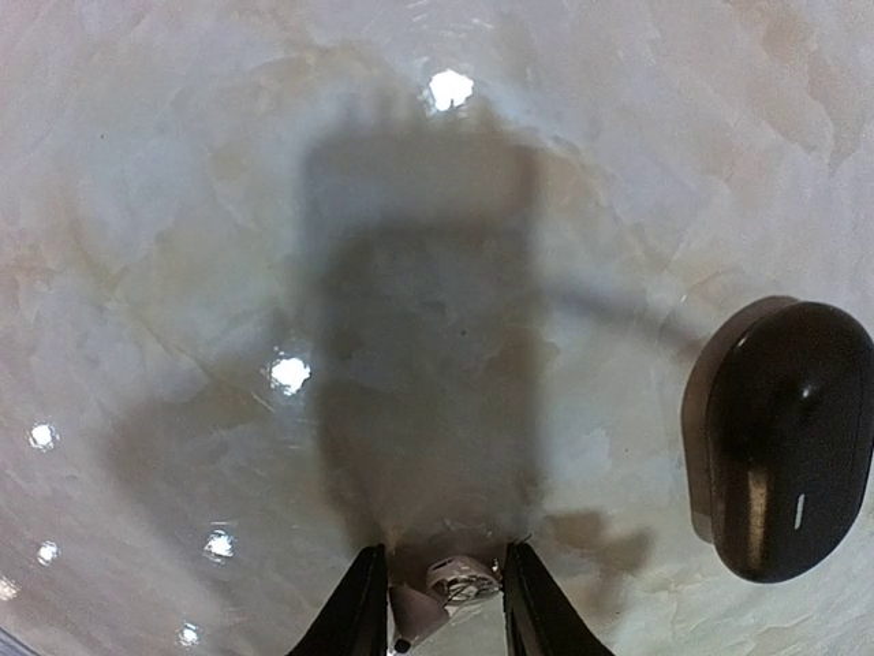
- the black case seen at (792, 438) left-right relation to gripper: Right.
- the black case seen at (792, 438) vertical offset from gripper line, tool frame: 4.5 cm up.
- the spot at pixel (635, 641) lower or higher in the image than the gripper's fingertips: Lower.
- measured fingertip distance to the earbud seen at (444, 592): 0.7 cm.
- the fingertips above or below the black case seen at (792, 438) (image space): Below.
